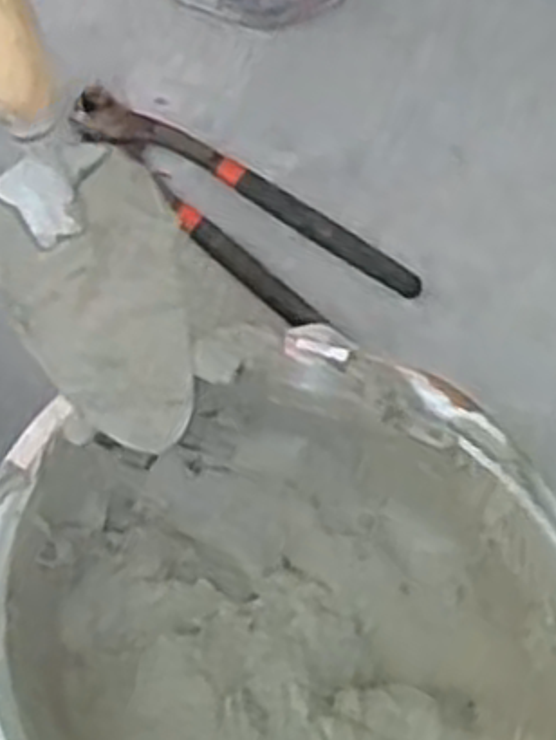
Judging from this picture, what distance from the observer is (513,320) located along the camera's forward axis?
0.727 m

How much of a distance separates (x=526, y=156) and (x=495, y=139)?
0.020m

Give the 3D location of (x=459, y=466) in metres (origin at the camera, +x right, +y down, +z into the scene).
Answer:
(0.077, 0.040, 0.563)

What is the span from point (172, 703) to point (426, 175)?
330 mm

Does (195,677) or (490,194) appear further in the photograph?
(490,194)

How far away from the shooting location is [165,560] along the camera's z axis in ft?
2.016

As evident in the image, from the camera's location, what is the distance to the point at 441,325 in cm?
72.5

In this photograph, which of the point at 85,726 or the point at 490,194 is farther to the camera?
the point at 490,194

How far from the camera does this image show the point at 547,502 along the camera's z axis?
21.12 inches

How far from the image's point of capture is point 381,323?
2.373 feet

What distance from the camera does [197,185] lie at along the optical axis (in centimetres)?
74.3

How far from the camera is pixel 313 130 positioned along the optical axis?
2.493ft

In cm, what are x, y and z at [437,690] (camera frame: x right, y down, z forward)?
(7.0, 13.9, 59.6)

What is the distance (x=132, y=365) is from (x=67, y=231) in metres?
0.063

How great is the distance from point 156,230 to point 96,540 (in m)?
0.158

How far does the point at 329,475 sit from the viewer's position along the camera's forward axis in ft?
2.084

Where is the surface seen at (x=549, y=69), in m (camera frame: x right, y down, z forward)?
(0.164, -0.181, 0.776)

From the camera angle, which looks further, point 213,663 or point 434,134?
point 434,134

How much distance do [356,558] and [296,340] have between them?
0.406ft

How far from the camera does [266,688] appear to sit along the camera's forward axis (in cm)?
59.4

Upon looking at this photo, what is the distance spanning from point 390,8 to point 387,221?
139 mm
